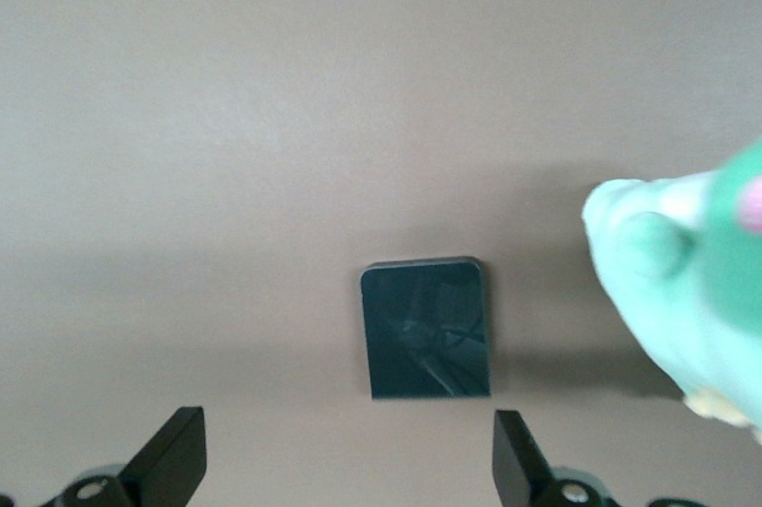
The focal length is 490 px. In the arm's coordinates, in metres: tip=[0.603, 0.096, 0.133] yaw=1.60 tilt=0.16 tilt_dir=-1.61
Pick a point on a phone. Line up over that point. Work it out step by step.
Phone: pixel (426, 330)
Going straight down, the gripper lands at: (401, 320)
Gap right in the picture: about 0.015 m
Gap up in the picture: about -0.005 m
Picture right, in the arm's axes = (cos(yaw), sin(yaw)) = (cos(1.60), sin(1.60)) = (-0.029, 1.000)
Picture up, in the arm's axes = (-sin(yaw), cos(yaw)) = (-1.000, -0.029)
Move = gap right * picture right + gap up * picture up = 0.015 * (-0.029, 1.000) + (-0.005) * (-1.000, -0.029) = (0.005, 0.015) m
Target = tip + move = (0.603, 0.096) + (0.005, 0.015) = (0.608, 0.111) m
Distance to move = sqrt(0.005^2 + 0.015^2) = 0.016 m
Already lined up (within 0.02 m)? 0.016 < 0.02, so yes
